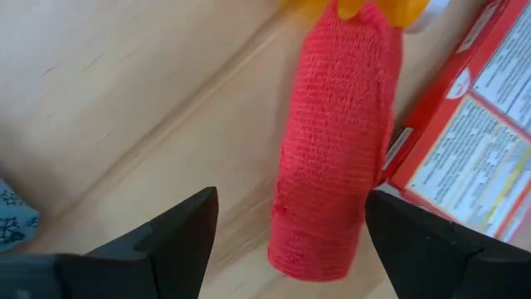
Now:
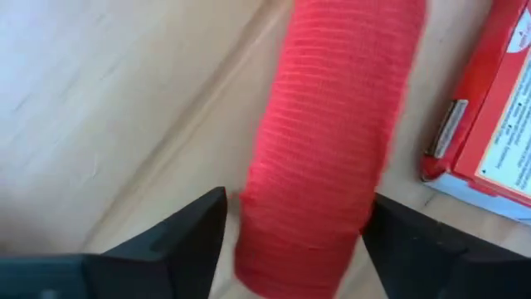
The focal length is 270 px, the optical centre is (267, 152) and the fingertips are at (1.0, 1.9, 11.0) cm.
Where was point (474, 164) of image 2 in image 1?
[406, 179]
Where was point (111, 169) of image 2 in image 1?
[118, 136]
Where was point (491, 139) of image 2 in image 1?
[422, 162]
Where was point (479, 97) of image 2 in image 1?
[420, 128]
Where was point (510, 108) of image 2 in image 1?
[441, 140]
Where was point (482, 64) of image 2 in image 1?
[427, 104]
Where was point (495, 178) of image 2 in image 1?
[420, 193]
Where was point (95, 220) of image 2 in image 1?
[97, 176]
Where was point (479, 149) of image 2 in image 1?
[412, 168]
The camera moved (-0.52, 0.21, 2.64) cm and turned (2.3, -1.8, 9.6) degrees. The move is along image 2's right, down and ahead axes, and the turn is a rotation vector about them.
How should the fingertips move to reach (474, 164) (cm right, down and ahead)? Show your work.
Match in image 1: (406, 179)
Lens distortion: small
With the camera's turn undone = (406, 179) rotated by (-2.3, 1.8, -9.6) degrees = (421, 166)
Disparity in x = 421 - 474 = -53 px
Pixels from centre = 421 - 267 = 154 px
Depth = (focal length * move right - pixels from centre * move ahead) / disparity = (270 * (-0.52) - 154 * 2.64) / (-53) = (-140.4 - 406.56) / (-53) = -546.96 / (-53) = 10.3 cm
Right of the camera = (x - centre x) * depth / focal length = (474 - 267) * 10.3 / 270 = 7.9 cm
Down from the camera = (y - centre y) * depth / focal length = (164 - 152) * 10.3 / 270 = 0.5 cm
From the fingertips = (right, down, depth) - fingertips = (7.9, 0.5, 10.3) - (1.0, 1.9, 11.0) = (6.9, -1.4, -0.7) cm
Between the fingers? no
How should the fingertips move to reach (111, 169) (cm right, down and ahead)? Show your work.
Match in image 1: (118, 136)
Lens distortion: small
With the camera's turn undone = (118, 136) rotated by (-2.3, 1.8, -9.6) degrees = (129, 171)
Disparity in x = 129 - 111 = 18 px
Pixels from centre = 129 - 267 = -138 px
Depth = (focal length * move right - pixels from centre * move ahead) / disparity = (270 * (-0.52) - (-138) * 2.64) / 18 = (-140.4 - (-364.32)) / 18 = 223.92 / 18 = 12.4 cm
Right of the camera = (x - centre x) * depth / focal length = (111 - 267) * 12.4 / 270 = -7.2 cm
Down from the camera = (y - centre y) * depth / focal length = (169 - 152) * 12.4 / 270 = 0.8 cm
From the fingertips = (right, down, depth) - fingertips = (-7.2, 0.8, 12.4) - (1.0, 1.9, 11.0) = (-8.2, -1.1, 1.4) cm
Between the fingers? no
